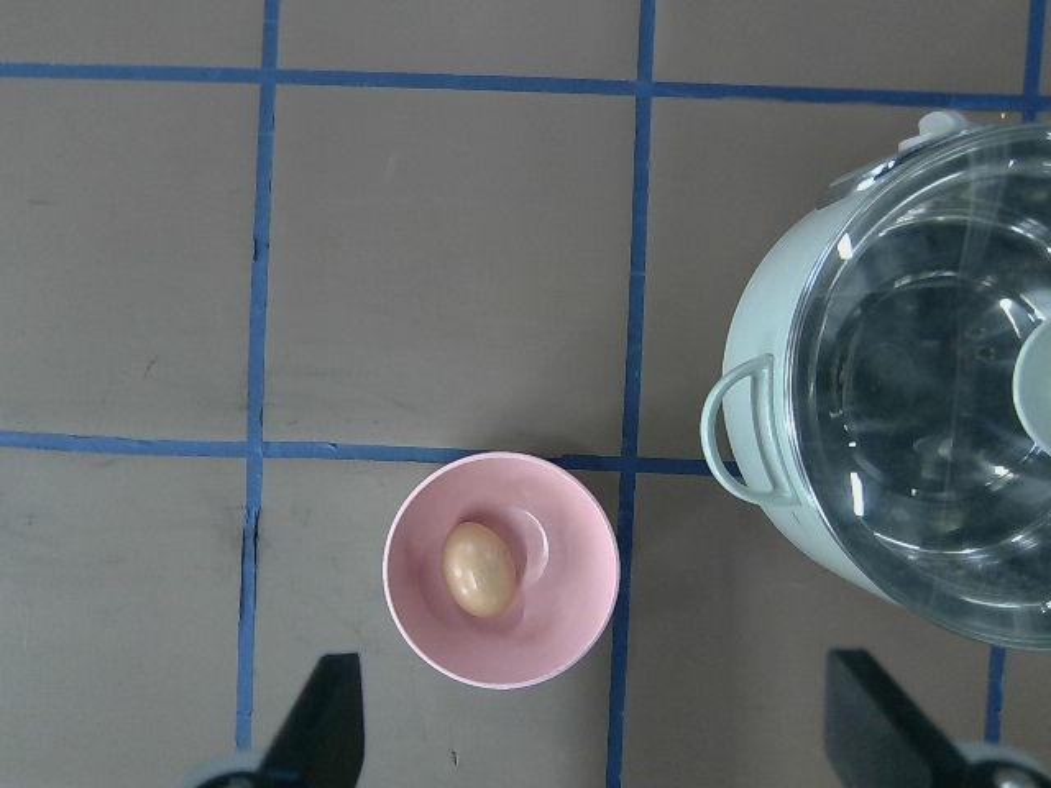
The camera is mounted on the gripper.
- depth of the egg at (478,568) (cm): 46.5
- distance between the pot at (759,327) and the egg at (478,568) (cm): 22.0
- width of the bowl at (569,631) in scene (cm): 13.3
